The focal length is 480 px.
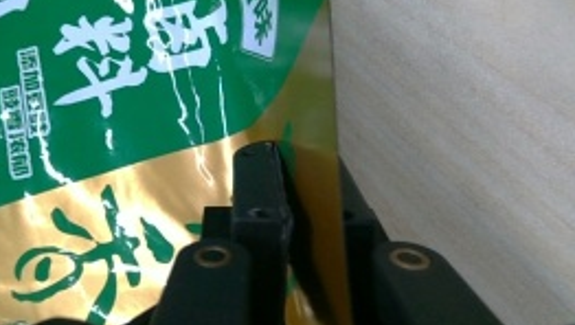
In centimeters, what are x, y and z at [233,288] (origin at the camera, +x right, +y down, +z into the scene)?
(-0.7, 1.7, 6.3)

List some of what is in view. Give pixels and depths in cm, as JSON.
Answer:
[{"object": "packet", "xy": [132, 47], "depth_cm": 12.3}]

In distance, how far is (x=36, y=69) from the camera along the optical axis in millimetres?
125

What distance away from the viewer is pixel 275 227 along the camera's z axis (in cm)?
7.6

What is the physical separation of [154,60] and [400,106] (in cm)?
6.4

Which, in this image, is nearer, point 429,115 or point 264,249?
point 264,249

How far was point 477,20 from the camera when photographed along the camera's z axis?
117 mm

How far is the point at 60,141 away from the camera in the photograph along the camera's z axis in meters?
0.121

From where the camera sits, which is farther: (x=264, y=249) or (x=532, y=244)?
(x=532, y=244)

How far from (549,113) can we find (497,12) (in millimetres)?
26

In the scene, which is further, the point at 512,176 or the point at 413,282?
the point at 512,176

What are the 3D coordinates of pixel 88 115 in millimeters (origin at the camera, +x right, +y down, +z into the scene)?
(-53, -13, 122)

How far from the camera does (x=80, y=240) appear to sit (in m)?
0.118

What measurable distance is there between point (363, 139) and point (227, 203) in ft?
0.120

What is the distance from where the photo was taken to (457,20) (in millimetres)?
118

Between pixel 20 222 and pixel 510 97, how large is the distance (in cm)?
12.4

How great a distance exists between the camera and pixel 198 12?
0.405 feet

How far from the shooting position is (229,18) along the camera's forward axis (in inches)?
4.80
